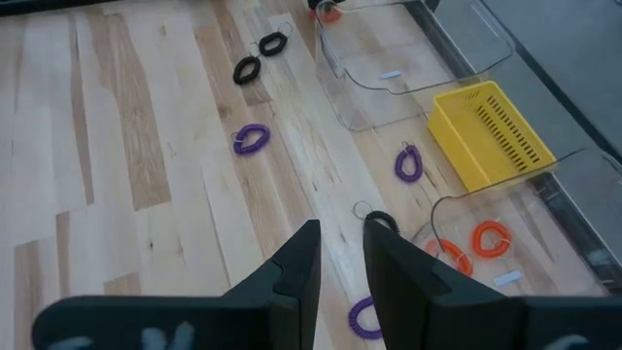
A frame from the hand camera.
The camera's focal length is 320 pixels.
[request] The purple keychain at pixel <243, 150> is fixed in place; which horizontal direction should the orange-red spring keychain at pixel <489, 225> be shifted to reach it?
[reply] left
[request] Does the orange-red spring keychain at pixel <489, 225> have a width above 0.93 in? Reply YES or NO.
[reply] YES
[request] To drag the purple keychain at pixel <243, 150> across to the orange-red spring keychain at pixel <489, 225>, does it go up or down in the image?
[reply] down
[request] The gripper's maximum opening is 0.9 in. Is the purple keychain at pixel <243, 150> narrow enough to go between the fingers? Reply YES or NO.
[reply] NO
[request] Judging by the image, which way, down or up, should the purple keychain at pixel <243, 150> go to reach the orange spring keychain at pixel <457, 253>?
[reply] down
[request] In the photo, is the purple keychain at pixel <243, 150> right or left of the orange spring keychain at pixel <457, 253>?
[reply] left
